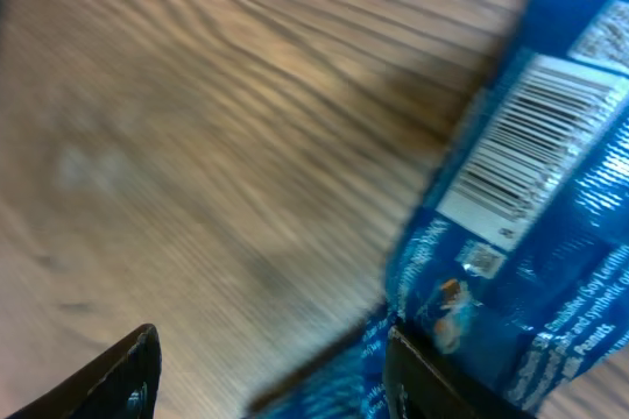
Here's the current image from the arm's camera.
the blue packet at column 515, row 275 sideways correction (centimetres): right: 5
